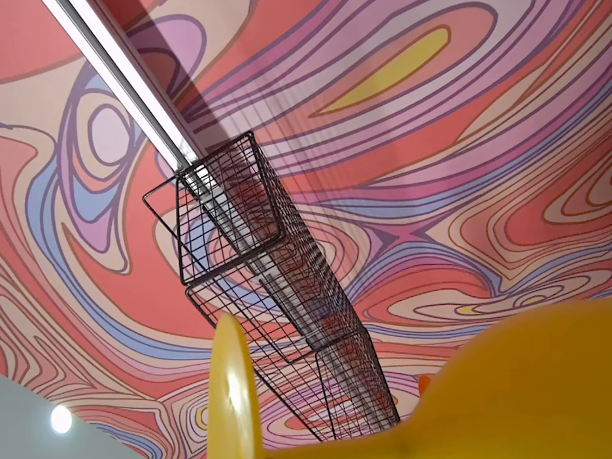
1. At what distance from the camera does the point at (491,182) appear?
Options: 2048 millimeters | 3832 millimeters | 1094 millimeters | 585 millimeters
585 millimeters
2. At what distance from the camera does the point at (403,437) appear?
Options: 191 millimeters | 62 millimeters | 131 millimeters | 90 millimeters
131 millimeters
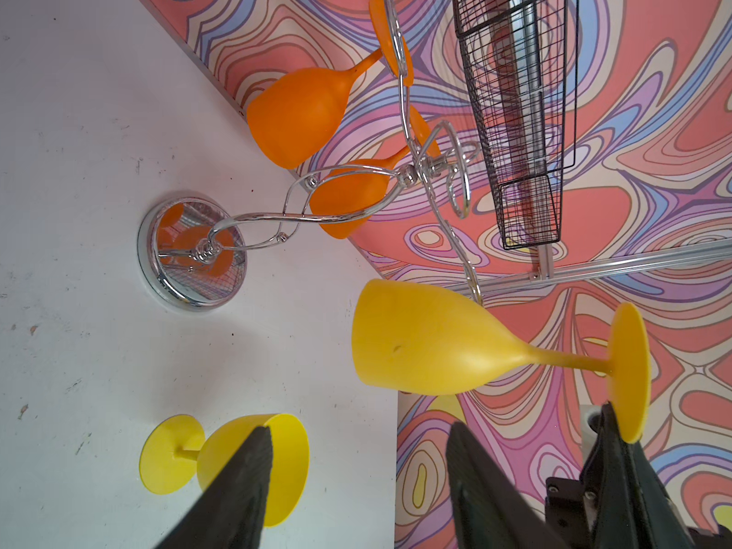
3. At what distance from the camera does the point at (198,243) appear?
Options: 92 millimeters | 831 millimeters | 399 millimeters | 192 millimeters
399 millimeters
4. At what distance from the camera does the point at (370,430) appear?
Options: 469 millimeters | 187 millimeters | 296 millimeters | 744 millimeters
744 millimeters
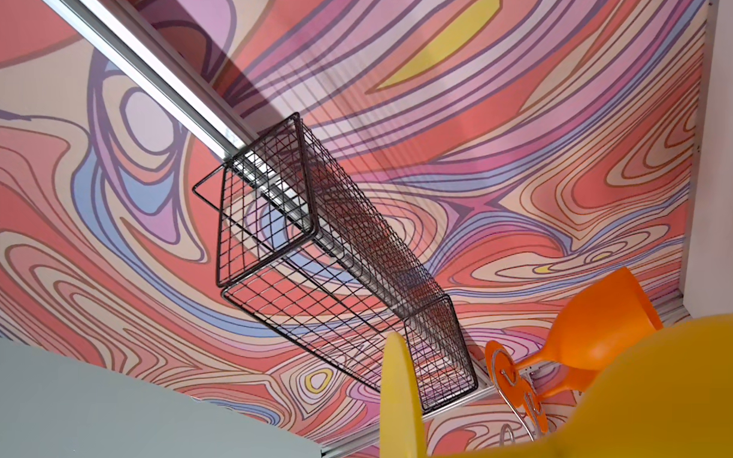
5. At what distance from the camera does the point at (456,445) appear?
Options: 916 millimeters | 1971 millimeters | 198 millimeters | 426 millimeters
916 millimeters
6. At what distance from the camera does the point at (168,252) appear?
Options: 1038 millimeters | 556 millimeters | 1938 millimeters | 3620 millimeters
556 millimeters
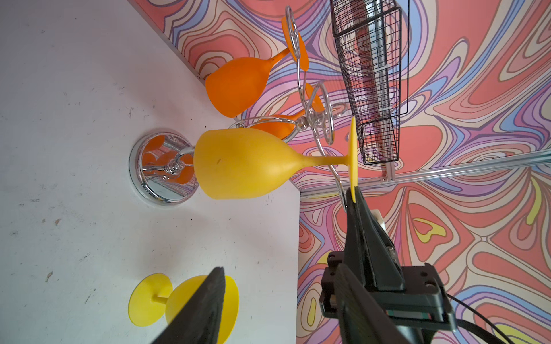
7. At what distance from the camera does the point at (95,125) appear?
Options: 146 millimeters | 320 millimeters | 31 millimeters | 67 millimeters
320 millimeters
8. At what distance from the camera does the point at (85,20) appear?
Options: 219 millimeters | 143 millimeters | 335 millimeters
335 millimeters
